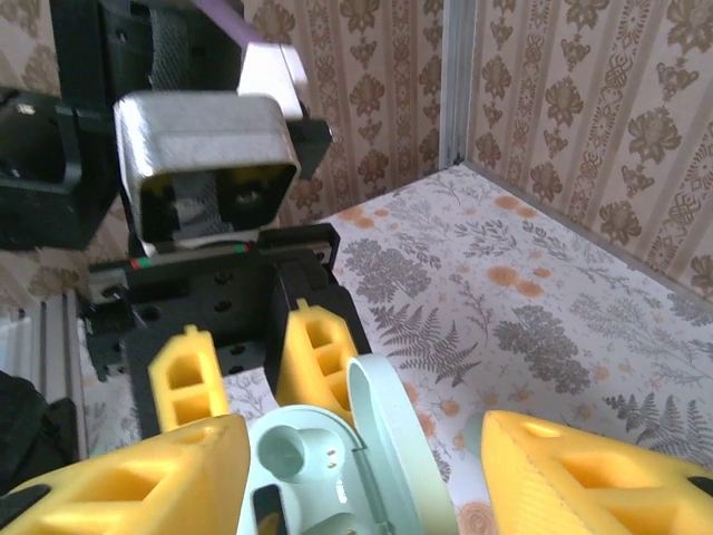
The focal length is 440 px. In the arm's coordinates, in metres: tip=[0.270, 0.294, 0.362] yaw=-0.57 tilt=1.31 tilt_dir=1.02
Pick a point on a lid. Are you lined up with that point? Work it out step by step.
Lid: at (399, 456)
Where the gripper would land if lowered vertically: (377, 508)
Error right in the picture ≈ 0.007 m
Error up in the picture ≈ -0.002 m
Picture right, in the arm's axes = (cos(yaw), sin(yaw)) = (cos(-0.57), sin(-0.57)) = (0.842, -0.540)
Picture up, in the arm's axes = (-sin(yaw), cos(yaw)) = (0.540, 0.842)
Move = error right × picture right + error up × picture up = 0.007 × (0.842, -0.540) + (-0.002) × (0.540, 0.842) = (0.005, -0.005) m
Goal = tip + move = (0.270, 0.294) + (0.005, -0.005) = (0.275, 0.289) m
Distance to move = √(0.005² + (-0.005)²) = 0.007 m
Lined up (within 0.02 m)? 0.007 < 0.02, so yes
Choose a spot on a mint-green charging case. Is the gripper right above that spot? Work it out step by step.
Mint-green charging case: at (345, 482)
Where the gripper would land if lowered vertically: (377, 508)
Error right in the picture ≈ -0.008 m
Error up in the picture ≈ 0.007 m
Picture right, in the arm's axes = (cos(yaw), sin(yaw)) = (cos(-0.57), sin(-0.57)) = (0.842, -0.540)
Picture up, in the arm's axes = (-sin(yaw), cos(yaw)) = (0.540, 0.842)
Move = error right × picture right + error up × picture up = -0.008 × (0.842, -0.540) + 0.007 × (0.540, 0.842) = (-0.003, 0.010) m
Goal = tip + move = (0.270, 0.294) + (-0.003, 0.010) = (0.267, 0.304) m
Distance to move = √((-0.003)² + 0.010²) = 0.010 m
Lined up (within 0.02 m)? 0.010 < 0.02, so yes
